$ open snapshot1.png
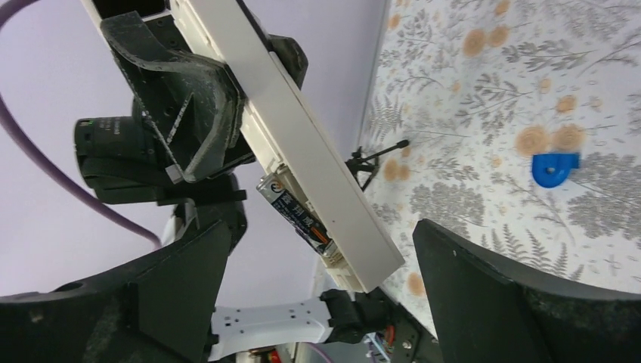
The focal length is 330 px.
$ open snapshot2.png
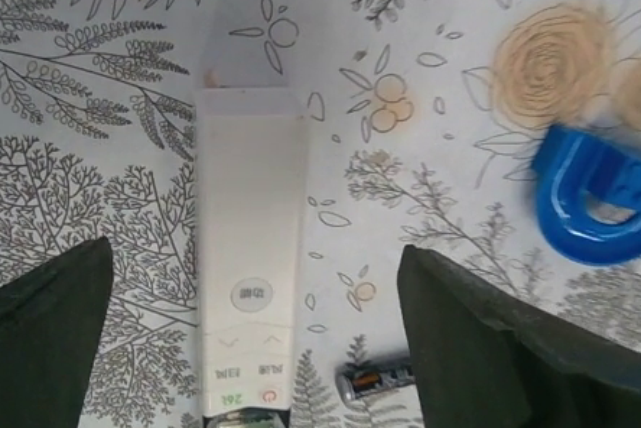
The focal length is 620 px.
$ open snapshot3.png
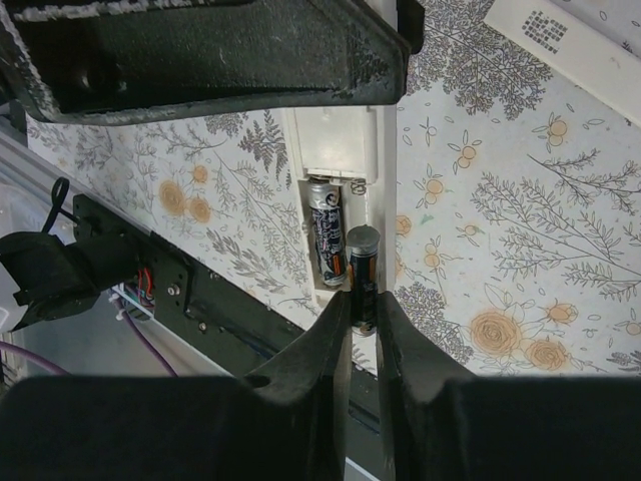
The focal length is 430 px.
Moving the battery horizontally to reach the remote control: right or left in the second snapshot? Left.
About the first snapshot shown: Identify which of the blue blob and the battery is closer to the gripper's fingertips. The battery.
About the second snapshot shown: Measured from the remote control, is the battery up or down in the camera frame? Down.
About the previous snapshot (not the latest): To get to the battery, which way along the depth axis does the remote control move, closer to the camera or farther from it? Farther.
